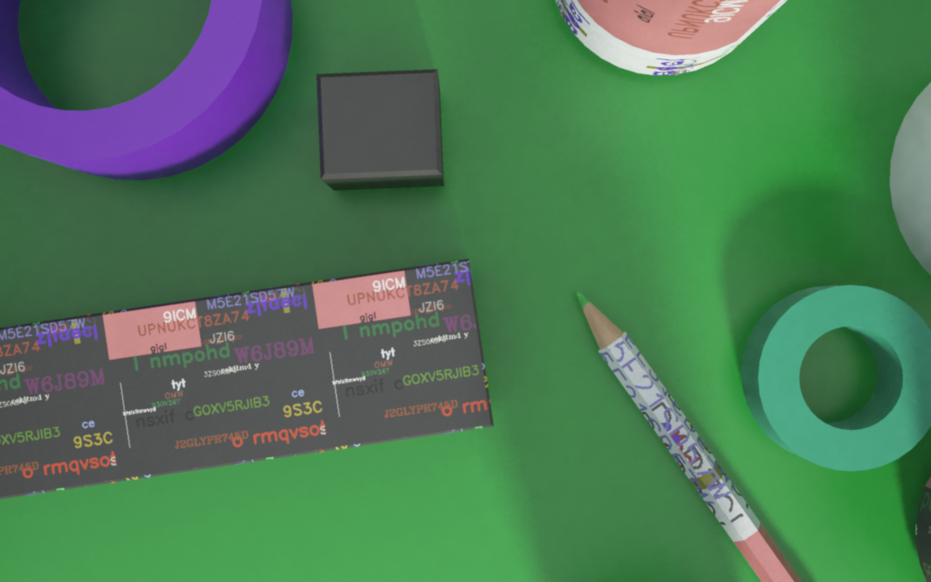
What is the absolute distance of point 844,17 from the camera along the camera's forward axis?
0.328 meters

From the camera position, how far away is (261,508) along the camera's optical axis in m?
0.327

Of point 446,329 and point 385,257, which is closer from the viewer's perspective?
point 446,329

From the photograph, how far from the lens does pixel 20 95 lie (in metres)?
0.293

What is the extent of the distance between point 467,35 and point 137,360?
14.6 centimetres

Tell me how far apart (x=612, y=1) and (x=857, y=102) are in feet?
0.351

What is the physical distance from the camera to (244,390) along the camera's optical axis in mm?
289

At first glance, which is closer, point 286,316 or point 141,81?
point 286,316

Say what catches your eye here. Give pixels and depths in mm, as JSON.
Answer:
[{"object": "block", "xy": [380, 129], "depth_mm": 294}]

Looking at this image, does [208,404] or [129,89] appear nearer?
[208,404]

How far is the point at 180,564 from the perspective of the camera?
0.327 metres

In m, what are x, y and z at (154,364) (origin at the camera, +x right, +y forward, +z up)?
(-0.089, 0.289, -0.021)

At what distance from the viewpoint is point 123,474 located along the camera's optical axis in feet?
0.946

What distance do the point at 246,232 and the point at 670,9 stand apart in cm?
15.3

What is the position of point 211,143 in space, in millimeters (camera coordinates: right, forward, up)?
(-78, 310, 45)

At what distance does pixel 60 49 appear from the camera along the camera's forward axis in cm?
32.7

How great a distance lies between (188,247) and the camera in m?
0.327

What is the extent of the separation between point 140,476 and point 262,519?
0.169 ft
